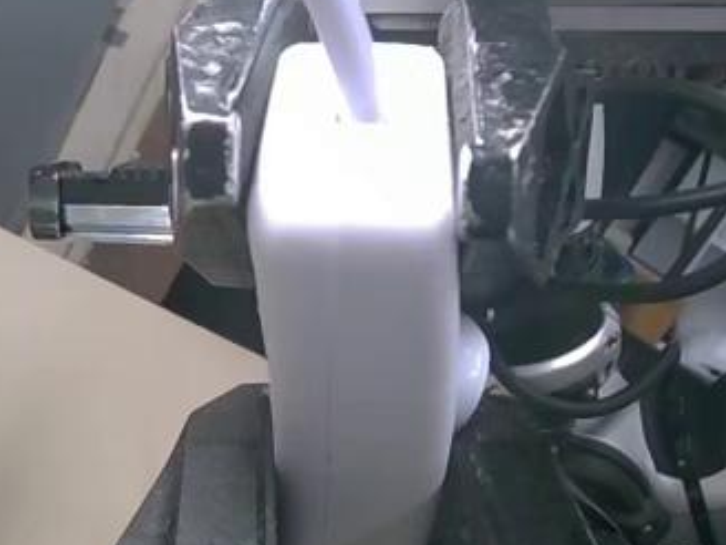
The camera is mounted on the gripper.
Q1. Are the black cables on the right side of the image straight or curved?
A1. They are curved.

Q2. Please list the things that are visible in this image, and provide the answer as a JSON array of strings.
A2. ["white rectangular object with a white cord", "dark gripper jaws", "black cables", "beige flat surface", "dark round object with a silver rim"]

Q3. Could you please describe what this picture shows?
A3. A white, box-like object with a white cord coming out of its top end is positioned between dark gripper jaws, with a beige surface on the left and a clutter of black cables and other items on the right.

Q4. How far away from the viewer does the point located at (355, 371) sit, in cm? No need to be exact.
A4. Looks like 7 cm.

Q5. distance camera point (273, 118)
Measure in cm. No need to be exact.
A5. Approximately 7 cm.

